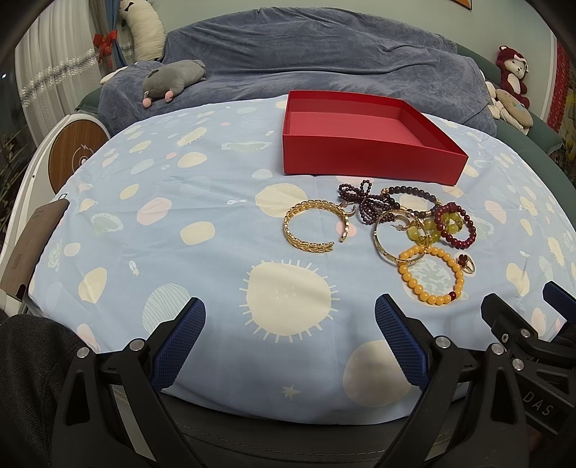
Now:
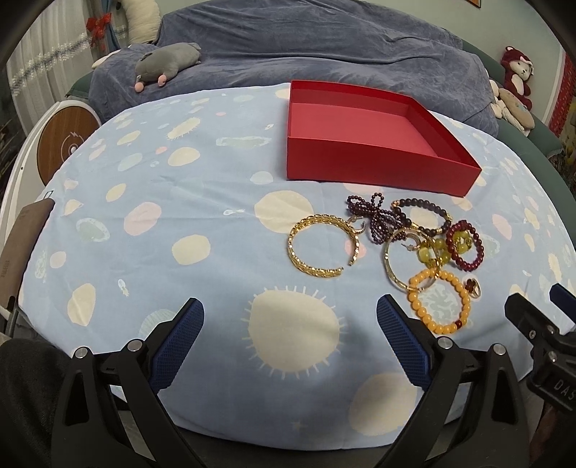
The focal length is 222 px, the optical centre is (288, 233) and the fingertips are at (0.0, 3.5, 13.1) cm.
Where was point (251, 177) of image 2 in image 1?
[252, 174]
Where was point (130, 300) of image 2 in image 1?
[139, 278]
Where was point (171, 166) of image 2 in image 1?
[180, 168]
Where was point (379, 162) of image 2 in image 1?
[366, 153]
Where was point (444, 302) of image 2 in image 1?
[436, 276]
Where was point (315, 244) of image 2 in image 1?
[309, 225]
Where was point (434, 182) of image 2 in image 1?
[424, 172]
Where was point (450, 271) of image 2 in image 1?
[441, 248]
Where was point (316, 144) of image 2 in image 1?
[309, 140]
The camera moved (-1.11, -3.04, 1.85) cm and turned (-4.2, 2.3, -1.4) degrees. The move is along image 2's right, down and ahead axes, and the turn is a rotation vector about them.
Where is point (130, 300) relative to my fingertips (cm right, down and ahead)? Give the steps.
In image 1: (139, 278)
Lens distortion: too large to triangulate
Depth ≈ 14.3 cm
Right of the camera ≈ -13.1 cm
Down from the camera ≈ 5.5 cm
From the fingertips = (right, down, depth) - fingertips = (-13.1, 5.5, 14.3) - (0.0, 3.5, 13.1) = (-13.1, 2.0, 1.2) cm
Is that point where the fingertips would close? no
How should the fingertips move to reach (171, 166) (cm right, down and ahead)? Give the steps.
In image 1: (180, 168)
Lens distortion: large, but it mostly cancels out here
With the camera's turn undone = (180, 168) rotated by (4.2, -2.3, 1.4) degrees = (168, 145)
Shift in y = 145 - 166 = -21 px
Pixels from centre = 145 - 233 = -88 px
Depth = (focal length × move down - pixels from centre × move ahead) / shift = (222 × (-3.04) - (-88) × 1.85) / (-21) = (-674.88 - (-162.8)) / (-21) = -512.08 / (-21) = 24.4 cm
Right of the camera ≈ -14.9 cm
Down from the camera ≈ -8.6 cm
From the fingertips = (right, down, depth) - fingertips = (-14.9, -8.6, 24.4) - (0.0, 3.5, 13.1) = (-14.9, -12.1, 11.3) cm
Is that point where the fingertips would close? no
